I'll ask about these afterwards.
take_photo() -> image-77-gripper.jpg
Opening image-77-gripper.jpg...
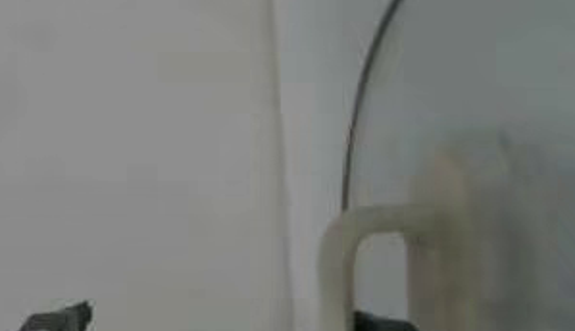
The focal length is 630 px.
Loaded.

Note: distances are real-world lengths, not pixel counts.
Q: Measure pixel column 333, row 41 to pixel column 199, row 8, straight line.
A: 131 mm.
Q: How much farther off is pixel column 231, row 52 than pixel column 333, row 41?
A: 93 mm.
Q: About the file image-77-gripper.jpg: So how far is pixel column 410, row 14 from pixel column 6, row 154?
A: 290 mm.
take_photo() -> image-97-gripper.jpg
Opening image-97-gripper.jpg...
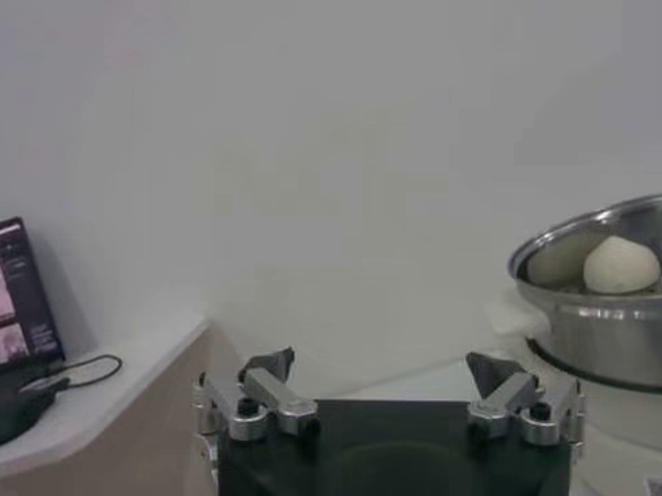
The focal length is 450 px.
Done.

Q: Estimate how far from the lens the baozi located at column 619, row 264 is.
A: 440 mm.
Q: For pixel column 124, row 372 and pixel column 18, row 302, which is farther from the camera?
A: Pixel column 18, row 302.
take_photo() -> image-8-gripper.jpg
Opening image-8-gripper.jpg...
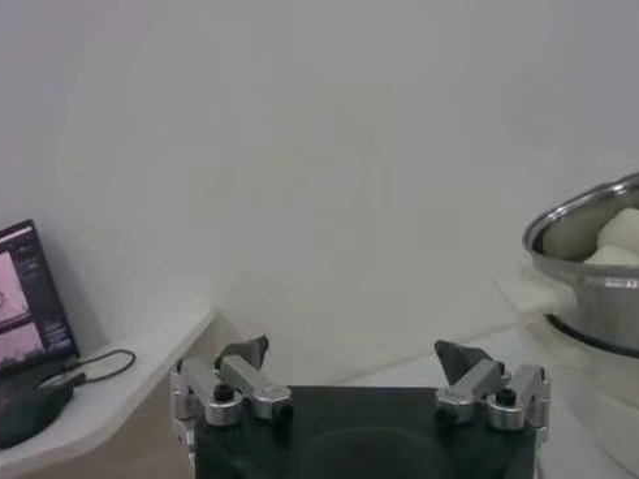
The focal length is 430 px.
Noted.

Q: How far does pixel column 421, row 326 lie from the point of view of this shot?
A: 707 mm.
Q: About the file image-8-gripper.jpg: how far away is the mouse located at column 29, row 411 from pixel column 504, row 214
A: 674 mm.
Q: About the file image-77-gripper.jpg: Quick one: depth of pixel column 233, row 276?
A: 465 mm.
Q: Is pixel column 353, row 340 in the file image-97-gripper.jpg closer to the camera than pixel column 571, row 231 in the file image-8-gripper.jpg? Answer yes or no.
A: No.
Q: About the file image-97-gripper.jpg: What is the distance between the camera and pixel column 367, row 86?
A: 663 mm.
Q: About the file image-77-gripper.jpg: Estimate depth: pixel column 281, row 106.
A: 464 mm.
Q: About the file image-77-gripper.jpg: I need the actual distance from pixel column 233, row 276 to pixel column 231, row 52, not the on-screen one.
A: 162 mm.
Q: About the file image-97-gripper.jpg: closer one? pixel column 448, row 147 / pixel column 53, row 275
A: Pixel column 448, row 147.
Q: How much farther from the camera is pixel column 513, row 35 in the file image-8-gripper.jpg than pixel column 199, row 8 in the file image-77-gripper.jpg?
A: 148 mm.
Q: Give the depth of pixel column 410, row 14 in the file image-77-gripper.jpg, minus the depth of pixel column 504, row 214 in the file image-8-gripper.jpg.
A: -369 mm.
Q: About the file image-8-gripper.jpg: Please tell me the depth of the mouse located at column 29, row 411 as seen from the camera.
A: 487 mm.
